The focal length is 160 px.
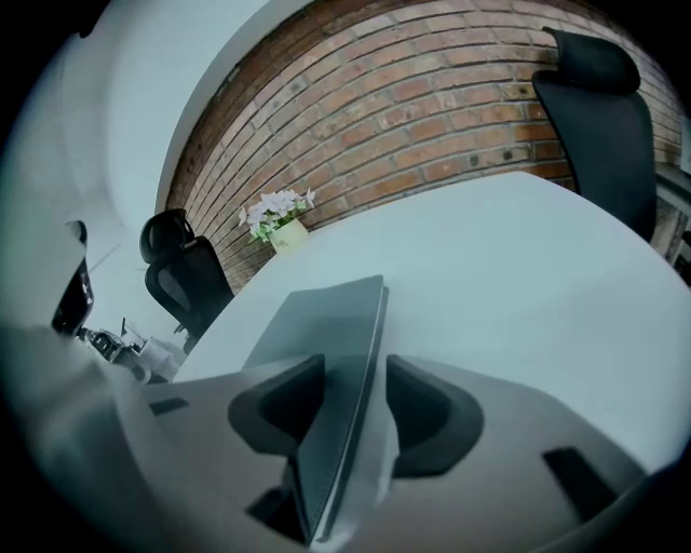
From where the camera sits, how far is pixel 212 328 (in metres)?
0.318

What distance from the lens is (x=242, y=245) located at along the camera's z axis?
0.811 meters

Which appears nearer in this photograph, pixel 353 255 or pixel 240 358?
pixel 240 358

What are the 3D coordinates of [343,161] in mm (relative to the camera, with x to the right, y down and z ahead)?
(-22, -348, 440)

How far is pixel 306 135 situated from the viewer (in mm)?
408

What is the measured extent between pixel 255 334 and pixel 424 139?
1.960 feet

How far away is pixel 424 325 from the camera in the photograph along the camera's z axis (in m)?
0.136

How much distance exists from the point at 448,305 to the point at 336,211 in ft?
1.676

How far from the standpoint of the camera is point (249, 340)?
22.6 centimetres

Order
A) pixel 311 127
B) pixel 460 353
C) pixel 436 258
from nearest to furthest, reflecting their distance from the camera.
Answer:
pixel 460 353 → pixel 436 258 → pixel 311 127

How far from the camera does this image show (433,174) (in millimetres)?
397

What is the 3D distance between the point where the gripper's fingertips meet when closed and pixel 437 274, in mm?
137

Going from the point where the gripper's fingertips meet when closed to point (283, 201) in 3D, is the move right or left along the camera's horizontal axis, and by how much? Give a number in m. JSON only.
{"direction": "left", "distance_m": 0.191}

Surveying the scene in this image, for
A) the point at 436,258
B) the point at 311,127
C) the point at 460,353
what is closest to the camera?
the point at 460,353

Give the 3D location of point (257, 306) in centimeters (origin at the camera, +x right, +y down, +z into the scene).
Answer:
(-19.4, 6.6, 30.7)

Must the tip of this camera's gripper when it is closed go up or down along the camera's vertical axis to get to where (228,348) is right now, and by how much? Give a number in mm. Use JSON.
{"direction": "down", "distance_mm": 77}

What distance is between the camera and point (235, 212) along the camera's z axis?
0.670 metres

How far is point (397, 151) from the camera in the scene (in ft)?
1.264

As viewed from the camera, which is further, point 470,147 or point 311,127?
point 311,127

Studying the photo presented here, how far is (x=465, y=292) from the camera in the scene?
140 mm

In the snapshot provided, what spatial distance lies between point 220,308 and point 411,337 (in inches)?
34.89

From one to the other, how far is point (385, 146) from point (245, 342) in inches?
22.42

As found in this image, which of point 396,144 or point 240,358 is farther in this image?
point 396,144

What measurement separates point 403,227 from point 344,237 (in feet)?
0.479

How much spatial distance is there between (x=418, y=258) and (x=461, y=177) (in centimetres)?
38.3

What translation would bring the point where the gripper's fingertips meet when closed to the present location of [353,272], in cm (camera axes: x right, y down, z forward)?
(1.1, -5.6, 14.6)

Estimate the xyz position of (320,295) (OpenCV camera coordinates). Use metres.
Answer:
(-0.035, 0.024, 0.180)
